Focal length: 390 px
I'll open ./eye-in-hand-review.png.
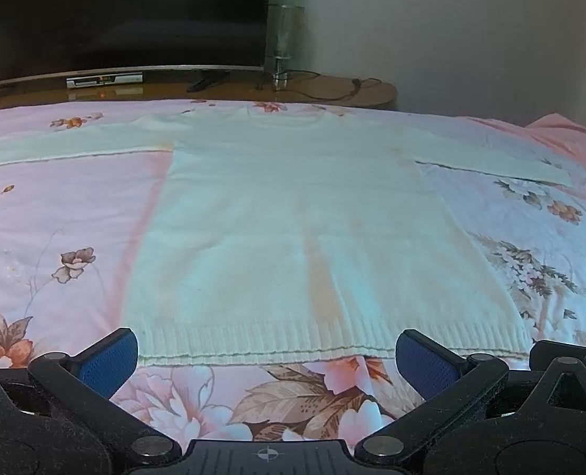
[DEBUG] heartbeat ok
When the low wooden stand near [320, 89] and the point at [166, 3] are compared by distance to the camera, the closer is the point at [166, 3].
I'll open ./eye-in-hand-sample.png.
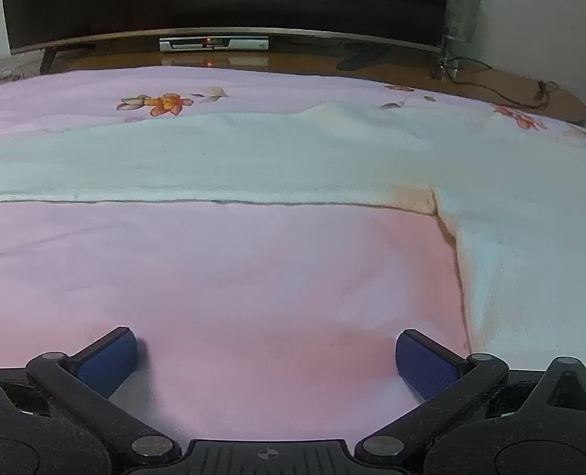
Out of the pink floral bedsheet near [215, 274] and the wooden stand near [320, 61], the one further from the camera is the wooden stand.
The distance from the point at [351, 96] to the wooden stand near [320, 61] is 491 mm.
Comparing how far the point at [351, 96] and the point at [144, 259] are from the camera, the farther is the point at [351, 96].
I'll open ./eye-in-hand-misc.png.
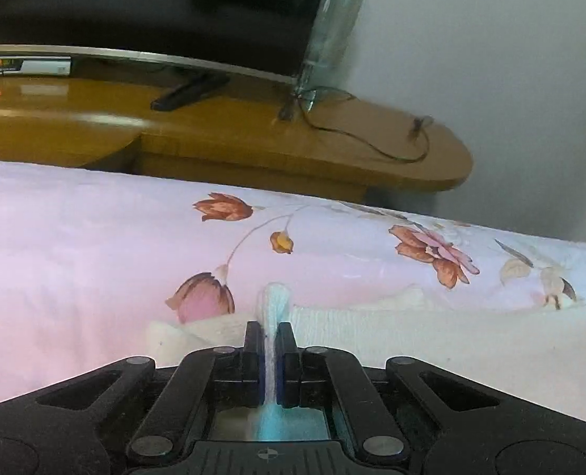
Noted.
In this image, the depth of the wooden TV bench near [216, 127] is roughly 545 mm.
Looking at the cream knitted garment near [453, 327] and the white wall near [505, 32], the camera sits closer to the cream knitted garment.
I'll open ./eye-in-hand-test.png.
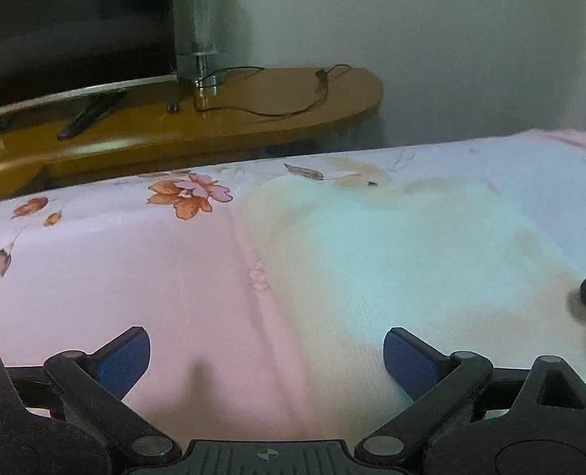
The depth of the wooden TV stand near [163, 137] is 603 mm.
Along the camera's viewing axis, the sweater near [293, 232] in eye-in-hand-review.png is 411 mm out.
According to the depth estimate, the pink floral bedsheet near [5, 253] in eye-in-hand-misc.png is 148 mm from the camera.
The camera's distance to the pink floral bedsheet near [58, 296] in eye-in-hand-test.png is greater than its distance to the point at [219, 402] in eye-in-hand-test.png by 42 mm.
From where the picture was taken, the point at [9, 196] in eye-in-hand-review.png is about 417 mm away.
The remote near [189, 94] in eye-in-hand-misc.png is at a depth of 591 mm.
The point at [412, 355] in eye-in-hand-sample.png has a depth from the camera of 129 mm.
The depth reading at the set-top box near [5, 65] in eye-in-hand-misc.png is 508 mm.
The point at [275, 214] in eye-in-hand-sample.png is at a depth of 214 mm.
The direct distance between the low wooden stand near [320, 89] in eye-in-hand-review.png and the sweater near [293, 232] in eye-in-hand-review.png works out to 962 mm.
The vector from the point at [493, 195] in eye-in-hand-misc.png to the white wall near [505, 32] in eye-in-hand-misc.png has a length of 546 mm.
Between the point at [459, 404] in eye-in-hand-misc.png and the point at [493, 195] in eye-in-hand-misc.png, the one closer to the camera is the point at [459, 404] in eye-in-hand-misc.png.
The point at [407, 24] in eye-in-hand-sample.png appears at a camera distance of 756 mm.
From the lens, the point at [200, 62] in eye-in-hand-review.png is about 1135 mm away.
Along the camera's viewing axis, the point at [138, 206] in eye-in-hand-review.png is 428 mm out.
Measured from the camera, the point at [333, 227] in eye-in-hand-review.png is 427 mm away.
